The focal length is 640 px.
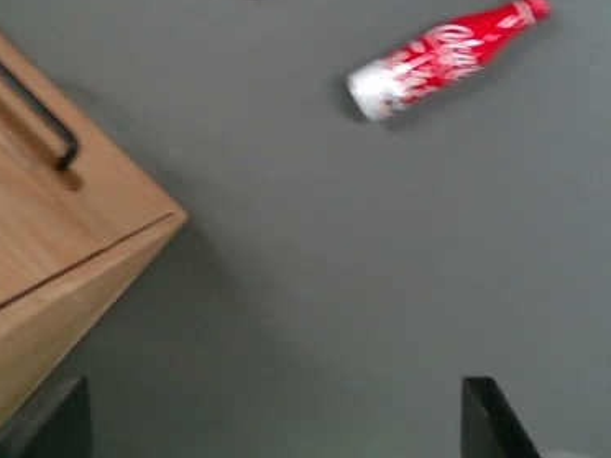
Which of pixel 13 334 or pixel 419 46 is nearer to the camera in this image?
pixel 13 334

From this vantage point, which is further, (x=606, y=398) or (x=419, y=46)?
(x=606, y=398)

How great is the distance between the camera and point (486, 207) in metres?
0.64

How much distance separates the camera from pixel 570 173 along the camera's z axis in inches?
24.31

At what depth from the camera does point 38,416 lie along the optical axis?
0.12 metres

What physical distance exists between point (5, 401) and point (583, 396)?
58.5cm

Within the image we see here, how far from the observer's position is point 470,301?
2.195 ft

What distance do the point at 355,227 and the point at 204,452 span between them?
332mm

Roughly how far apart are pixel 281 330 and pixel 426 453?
0.693ft

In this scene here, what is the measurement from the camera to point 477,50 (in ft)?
1.84

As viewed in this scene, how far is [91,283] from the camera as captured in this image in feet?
1.65

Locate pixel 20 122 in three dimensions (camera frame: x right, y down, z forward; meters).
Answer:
(-0.262, -0.099, 0.574)

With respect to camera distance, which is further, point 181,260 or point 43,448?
point 181,260

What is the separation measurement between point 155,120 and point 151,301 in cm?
20.6

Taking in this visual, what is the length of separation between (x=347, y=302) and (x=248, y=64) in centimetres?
27.3

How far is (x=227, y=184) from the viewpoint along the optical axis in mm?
677

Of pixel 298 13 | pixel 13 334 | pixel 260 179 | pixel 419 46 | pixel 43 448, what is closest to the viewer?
pixel 43 448

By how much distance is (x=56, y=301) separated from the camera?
1.477 ft

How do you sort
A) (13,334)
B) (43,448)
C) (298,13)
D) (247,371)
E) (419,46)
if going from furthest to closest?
1. (247,371)
2. (298,13)
3. (419,46)
4. (13,334)
5. (43,448)

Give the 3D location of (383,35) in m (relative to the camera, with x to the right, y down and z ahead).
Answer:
(0.077, -0.192, 0.610)

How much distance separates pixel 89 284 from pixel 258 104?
256 millimetres

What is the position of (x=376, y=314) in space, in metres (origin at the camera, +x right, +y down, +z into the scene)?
(0.077, 0.090, 0.689)

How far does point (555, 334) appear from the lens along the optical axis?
0.66m
